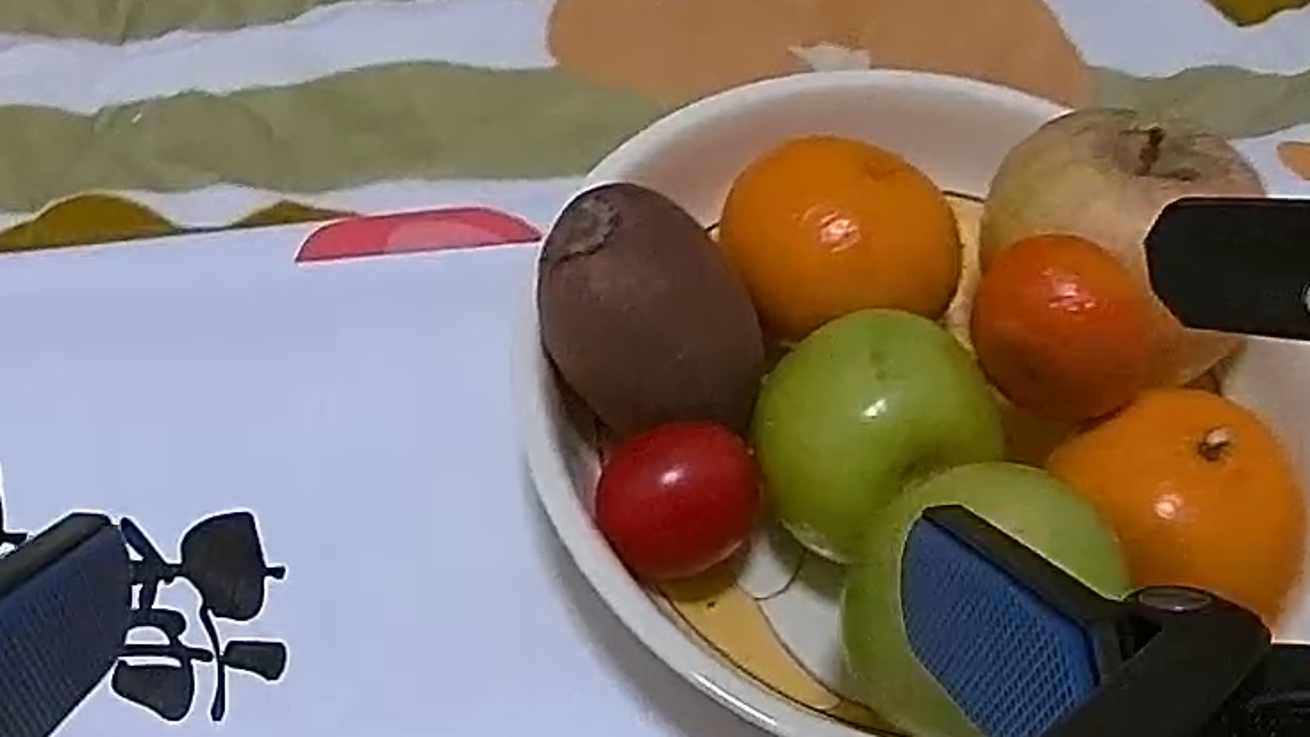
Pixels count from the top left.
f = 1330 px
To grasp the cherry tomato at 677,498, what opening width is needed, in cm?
3.3 cm
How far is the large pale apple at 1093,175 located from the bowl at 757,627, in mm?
125 mm
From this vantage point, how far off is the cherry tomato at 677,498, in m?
0.259 m
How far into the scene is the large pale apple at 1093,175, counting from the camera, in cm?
28.1 cm
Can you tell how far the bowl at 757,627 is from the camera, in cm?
27.0 cm
